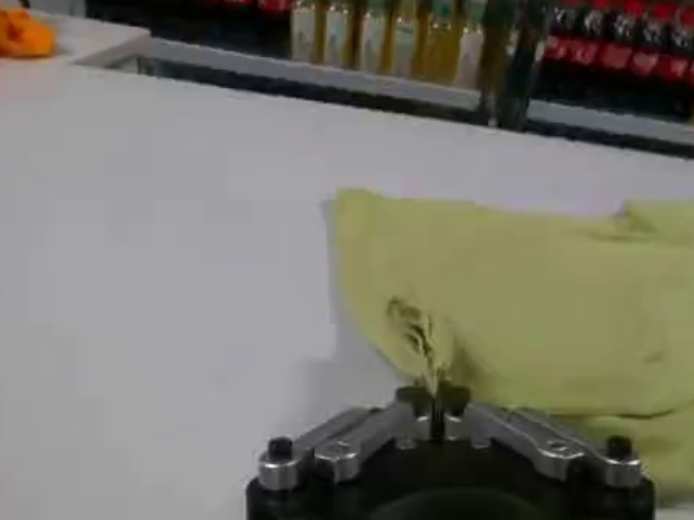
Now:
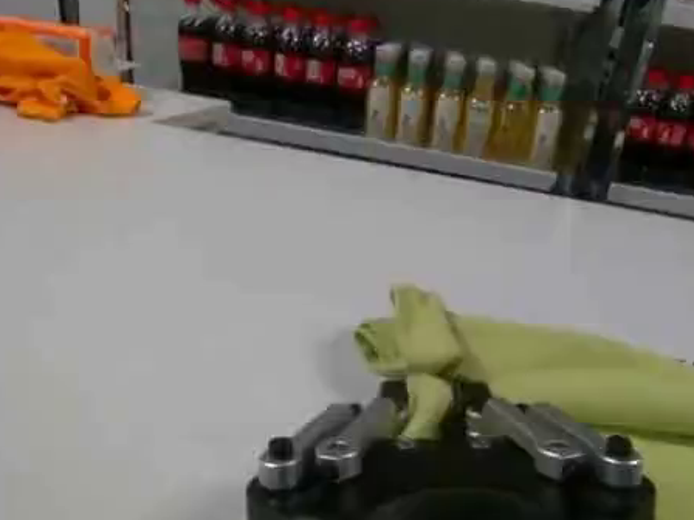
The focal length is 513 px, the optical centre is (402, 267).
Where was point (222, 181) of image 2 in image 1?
[170, 133]
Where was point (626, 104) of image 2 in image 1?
[545, 22]
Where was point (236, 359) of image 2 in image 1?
[231, 304]
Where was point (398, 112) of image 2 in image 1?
[324, 34]
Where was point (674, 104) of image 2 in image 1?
[588, 22]
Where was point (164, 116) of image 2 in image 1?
[83, 55]
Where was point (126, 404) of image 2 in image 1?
[158, 346]
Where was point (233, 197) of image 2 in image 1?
[185, 150]
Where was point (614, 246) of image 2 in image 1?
[526, 176]
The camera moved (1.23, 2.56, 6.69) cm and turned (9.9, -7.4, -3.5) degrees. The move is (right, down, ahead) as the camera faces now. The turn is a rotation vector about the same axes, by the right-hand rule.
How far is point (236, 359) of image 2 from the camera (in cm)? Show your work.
Match in image 1: (231, 304)
Lens distortion: small
Without the rotation = (231, 304) rotated by (-9.9, 7.4, 3.5) degrees = (294, 384)
Disparity in x = 294 − 236 = 58 px
Pixels from centre = 294 − 402 = -108 px
Depth = (focal length × move right − pixels from centre × move ahead) ÷ disparity = (513 × 1.23 − (-108) × 6.69) ÷ 58 = (630.99 − (-722.52)) ÷ 58 = 1353.51 ÷ 58 = 23.3 cm
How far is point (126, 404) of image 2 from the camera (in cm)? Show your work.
Match in image 1: (158, 346)
Lens distortion: small
Without the rotation = (158, 346) rotated by (-9.9, 7.4, 3.5) degrees = (220, 420)
Disparity in x = 220 − 126 = 94 px
Pixels from centre = 220 − 402 = -182 px
Depth = (focal length × move right − pixels from centre × move ahead) ÷ disparity = (513 × 1.23 − (-182) × 6.69) ÷ 94 = (630.99 − (-1217.58)) ÷ 94 = 1848.57 ÷ 94 = 19.7 cm
